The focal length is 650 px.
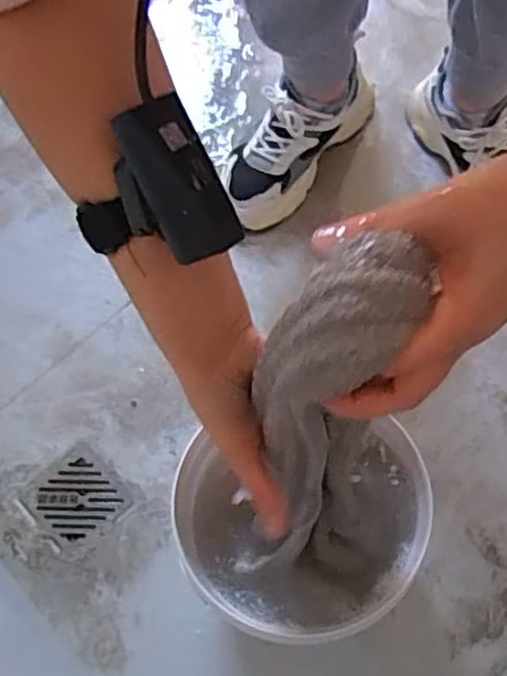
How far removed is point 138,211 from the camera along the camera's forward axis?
1.086 ft

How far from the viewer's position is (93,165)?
0.340m

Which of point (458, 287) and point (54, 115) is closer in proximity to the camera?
point (458, 287)

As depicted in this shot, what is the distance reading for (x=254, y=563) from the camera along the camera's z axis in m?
0.533

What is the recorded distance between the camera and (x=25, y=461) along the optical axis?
29.19 inches

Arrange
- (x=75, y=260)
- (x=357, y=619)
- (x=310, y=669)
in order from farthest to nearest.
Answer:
1. (x=75, y=260)
2. (x=310, y=669)
3. (x=357, y=619)

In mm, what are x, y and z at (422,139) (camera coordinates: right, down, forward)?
(221, -244, 895)

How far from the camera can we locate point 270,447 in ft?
1.281

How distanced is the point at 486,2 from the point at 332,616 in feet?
1.827

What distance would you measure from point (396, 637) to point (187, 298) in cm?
47.3

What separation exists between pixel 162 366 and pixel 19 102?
44.9 centimetres

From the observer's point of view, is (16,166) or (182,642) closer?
(182,642)

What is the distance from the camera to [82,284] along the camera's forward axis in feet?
2.686

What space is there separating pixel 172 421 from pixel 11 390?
198 mm

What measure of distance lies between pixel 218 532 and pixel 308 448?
25.1cm

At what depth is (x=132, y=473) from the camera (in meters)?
0.726

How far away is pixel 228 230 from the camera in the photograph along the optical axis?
32.4cm

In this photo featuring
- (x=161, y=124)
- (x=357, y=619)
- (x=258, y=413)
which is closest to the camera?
(x=161, y=124)

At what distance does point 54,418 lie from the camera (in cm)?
76.2

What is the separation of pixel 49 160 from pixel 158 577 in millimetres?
474

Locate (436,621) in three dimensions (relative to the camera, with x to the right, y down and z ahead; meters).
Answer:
(0.195, 0.302, 0.640)

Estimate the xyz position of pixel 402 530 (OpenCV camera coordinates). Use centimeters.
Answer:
(12.7, 16.6, 52.8)

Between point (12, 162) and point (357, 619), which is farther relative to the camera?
point (12, 162)
